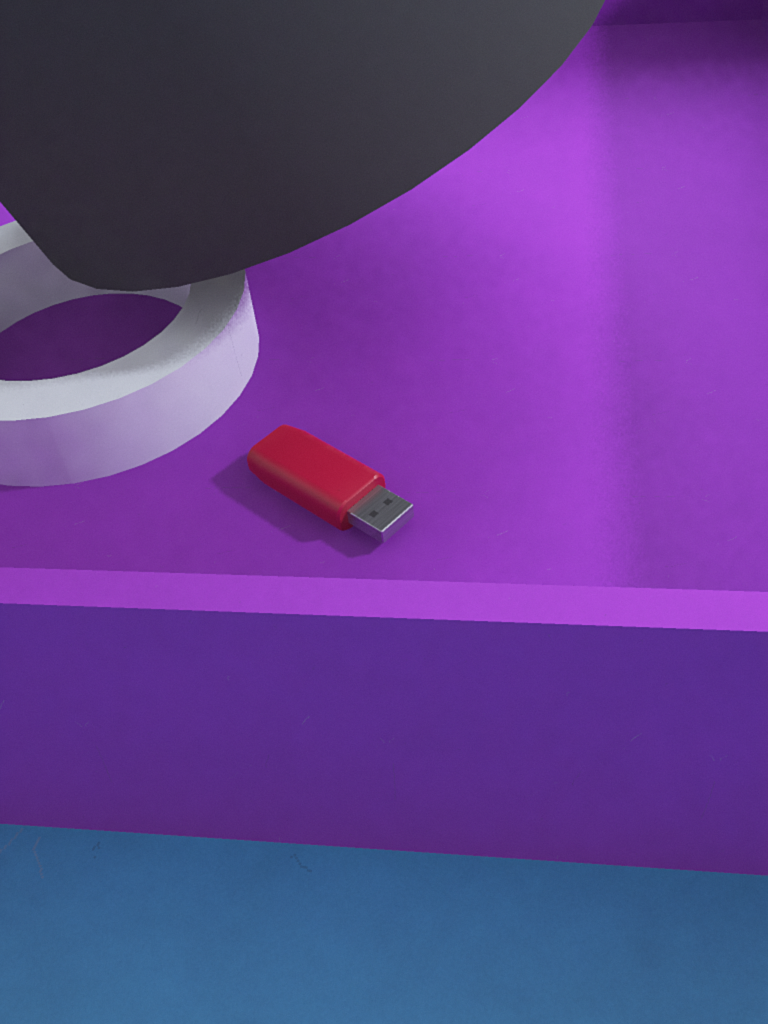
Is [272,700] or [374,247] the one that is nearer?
[272,700]

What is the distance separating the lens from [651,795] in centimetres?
19.1

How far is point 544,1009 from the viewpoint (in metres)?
0.193

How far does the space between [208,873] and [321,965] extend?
30mm

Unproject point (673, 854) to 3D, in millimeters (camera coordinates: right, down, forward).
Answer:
(55, 65, 205)

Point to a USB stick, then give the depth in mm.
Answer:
(328,483), 274 mm

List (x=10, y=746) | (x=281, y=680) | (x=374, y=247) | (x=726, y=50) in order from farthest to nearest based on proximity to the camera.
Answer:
(x=726, y=50) → (x=374, y=247) → (x=10, y=746) → (x=281, y=680)

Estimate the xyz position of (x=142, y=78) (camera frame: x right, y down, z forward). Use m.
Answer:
(-0.052, -0.094, 0.234)

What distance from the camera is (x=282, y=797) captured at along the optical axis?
0.678 feet

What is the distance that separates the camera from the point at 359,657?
6.74 inches

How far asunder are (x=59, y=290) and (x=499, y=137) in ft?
0.579

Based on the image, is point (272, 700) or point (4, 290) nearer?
point (272, 700)

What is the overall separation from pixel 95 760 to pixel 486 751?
0.075m

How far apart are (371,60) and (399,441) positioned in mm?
100

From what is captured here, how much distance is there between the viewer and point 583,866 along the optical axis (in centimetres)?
21.1

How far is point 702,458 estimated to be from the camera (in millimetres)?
283

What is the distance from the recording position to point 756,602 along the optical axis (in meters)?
0.159

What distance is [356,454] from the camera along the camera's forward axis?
0.296 meters
